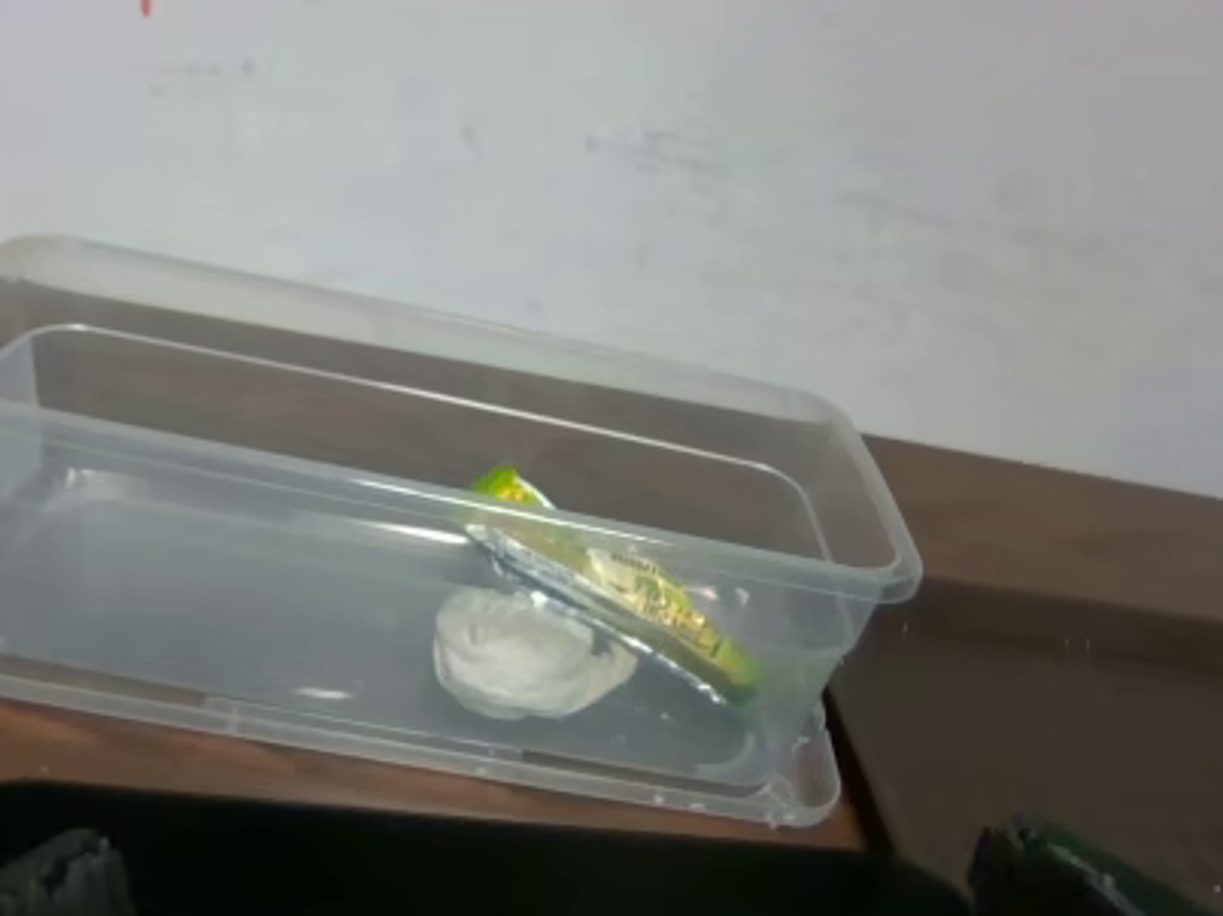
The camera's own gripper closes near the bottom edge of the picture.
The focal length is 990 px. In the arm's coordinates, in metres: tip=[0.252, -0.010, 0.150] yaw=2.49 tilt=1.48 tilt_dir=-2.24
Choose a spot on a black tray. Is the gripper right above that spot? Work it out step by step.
Black tray: at (317, 905)
Going straight down, the gripper lands: below the picture
Offset right in the picture ~ -0.027 m
Offset up in the picture ~ 0.104 m
Picture right, in the arm's axes = (cos(yaw), sin(yaw)) = (cos(2.49), sin(2.49)) = (-0.795, 0.606)
Picture up, in the arm's axes = (-sin(yaw), cos(yaw)) = (-0.606, -0.795)
Move = offset right * picture right + offset up * picture up = -0.027 * (-0.795, 0.606) + 0.104 * (-0.606, -0.795) = (-0.042, -0.099) m
Goal = tip + move = (0.252, -0.010) + (-0.042, -0.099) = (0.210, -0.109) m
Distance to move = sqrt((-0.042)**2 + (-0.099)**2) = 0.108 m
Lined up (within 0.02 m)? 0.108 >= 0.02, so no
